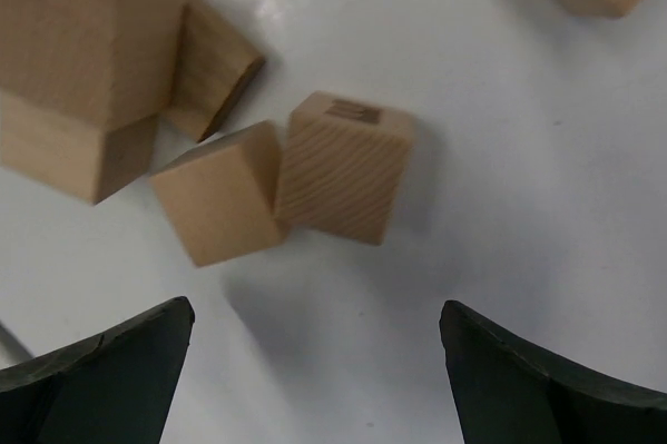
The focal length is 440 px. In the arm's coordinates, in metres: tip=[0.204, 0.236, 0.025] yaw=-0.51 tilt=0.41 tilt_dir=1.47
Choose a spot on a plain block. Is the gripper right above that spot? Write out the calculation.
Plain block: pixel (217, 61)
Going straight down, the gripper lands at: (322, 286)
Offset right in the image ≈ -0.024 m
Offset up in the image ≈ 0.077 m
Image right, in the arm's axes = (cos(yaw), sin(yaw)) = (cos(-0.51), sin(-0.51)) = (0.873, -0.488)
Image up, in the arm's axes = (-sin(yaw), cos(yaw)) = (0.488, 0.873)
Move = offset right × image right + offset up × image up = -0.024 × (0.873, -0.488) + 0.077 × (0.488, 0.873) = (0.017, 0.079) m
Target = tip + move = (0.204, 0.236) + (0.017, 0.079) = (0.221, 0.315) m
Length of the move = √(0.017² + 0.079²) = 0.081 m
Lined up (within 0.02 m)? 0.081 ≥ 0.02, so no
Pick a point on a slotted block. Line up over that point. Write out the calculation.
Slotted block: pixel (349, 148)
Going straight down, the gripper lands at: (322, 286)
Offset right in the image ≈ 0.013 m
Offset up in the image ≈ 0.060 m
Image right, in the arm's axes = (cos(yaw), sin(yaw)) = (cos(-0.51), sin(-0.51)) = (0.873, -0.488)
Image up, in the arm's axes = (-sin(yaw), cos(yaw)) = (0.488, 0.873)
Move = offset right × image right + offset up × image up = 0.013 × (0.873, -0.488) + 0.060 × (0.488, 0.873) = (0.041, 0.046) m
Target = tip + move = (0.204, 0.236) + (0.041, 0.046) = (0.245, 0.282) m
Length of the move = √(0.041² + 0.046²) = 0.062 m
Lined up already (within 0.02 m)? 0.062 ≥ 0.02, so no
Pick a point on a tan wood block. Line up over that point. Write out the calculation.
Tan wood block: pixel (57, 150)
Going straight down, the gripper lands at: (322, 286)
Offset right in the image ≈ -0.066 m
Offset up in the image ≈ 0.057 m
Image right, in the arm's axes = (cos(yaw), sin(yaw)) = (cos(-0.51), sin(-0.51)) = (0.873, -0.488)
Image up, in the arm's axes = (-sin(yaw), cos(yaw)) = (0.488, 0.873)
Move = offset right × image right + offset up × image up = -0.066 × (0.873, -0.488) + 0.057 × (0.488, 0.873) = (-0.030, 0.082) m
Target = tip + move = (0.204, 0.236) + (-0.030, 0.082) = (0.174, 0.318) m
Length of the move = √((-0.030)² + 0.082²) = 0.087 m
Lined up already (within 0.02 m)? 0.087 ≥ 0.02, so no
